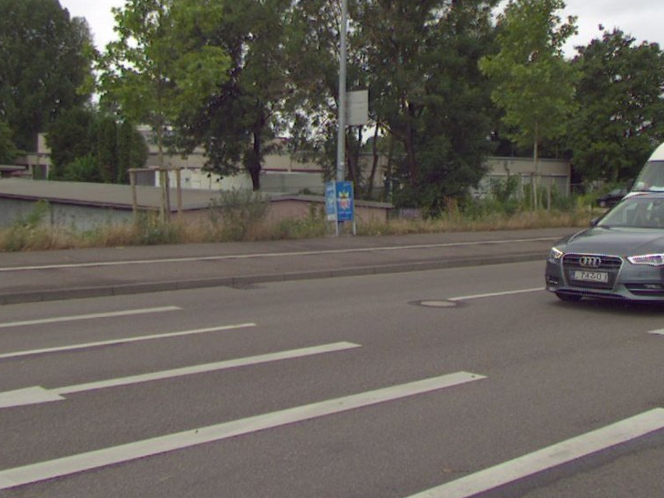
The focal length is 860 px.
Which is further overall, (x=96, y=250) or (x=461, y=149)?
(x=461, y=149)

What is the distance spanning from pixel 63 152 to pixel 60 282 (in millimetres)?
66967

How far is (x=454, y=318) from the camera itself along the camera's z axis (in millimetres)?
9696

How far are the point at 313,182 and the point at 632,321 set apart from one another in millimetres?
49203

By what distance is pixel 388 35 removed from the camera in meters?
38.9

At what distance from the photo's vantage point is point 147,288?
1176 centimetres

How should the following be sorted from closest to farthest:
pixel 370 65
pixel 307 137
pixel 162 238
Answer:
pixel 162 238
pixel 307 137
pixel 370 65

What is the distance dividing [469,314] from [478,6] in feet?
121

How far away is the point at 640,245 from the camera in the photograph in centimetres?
1036

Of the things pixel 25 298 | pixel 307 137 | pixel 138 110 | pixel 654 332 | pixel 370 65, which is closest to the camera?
pixel 654 332

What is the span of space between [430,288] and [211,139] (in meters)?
34.5

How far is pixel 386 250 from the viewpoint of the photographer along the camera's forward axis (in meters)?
17.1

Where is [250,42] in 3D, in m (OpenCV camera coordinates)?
(-3.98, -9.76, 41.50)

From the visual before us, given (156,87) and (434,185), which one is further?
(434,185)

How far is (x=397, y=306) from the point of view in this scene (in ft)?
34.7

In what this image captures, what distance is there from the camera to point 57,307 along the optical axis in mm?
10166

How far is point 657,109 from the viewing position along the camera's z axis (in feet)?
253

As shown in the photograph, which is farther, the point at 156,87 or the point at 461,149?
the point at 461,149

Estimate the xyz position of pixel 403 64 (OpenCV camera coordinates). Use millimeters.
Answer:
(3364, -8327, 40287)

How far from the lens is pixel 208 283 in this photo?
1246 cm

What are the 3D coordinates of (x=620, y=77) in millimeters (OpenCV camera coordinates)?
(26272, -15088, 79425)

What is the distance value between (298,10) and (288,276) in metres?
31.1

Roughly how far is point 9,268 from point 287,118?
96.2 feet
